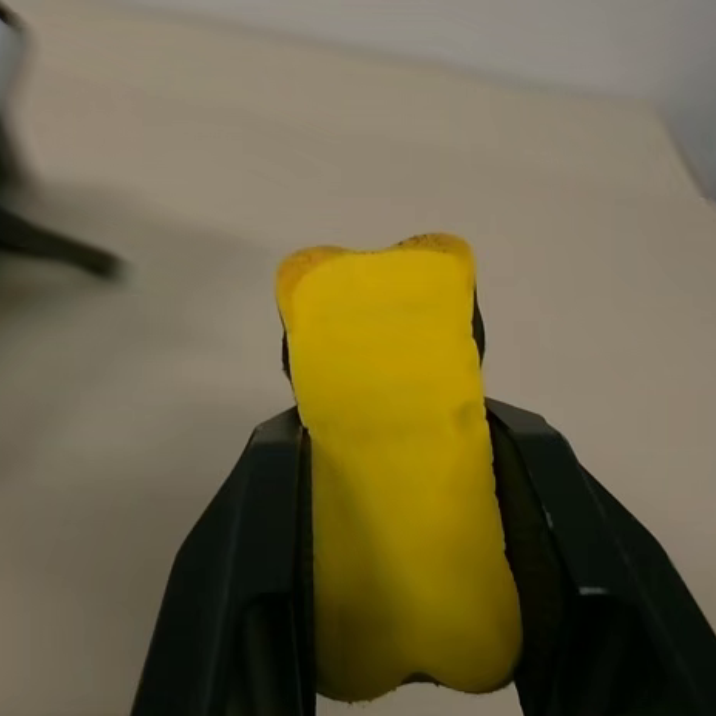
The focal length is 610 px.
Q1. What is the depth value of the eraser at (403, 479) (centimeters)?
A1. 7.7 cm.

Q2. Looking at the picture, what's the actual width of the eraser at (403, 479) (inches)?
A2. 0.9 in.

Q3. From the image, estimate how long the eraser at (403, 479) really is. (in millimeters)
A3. 58 mm.

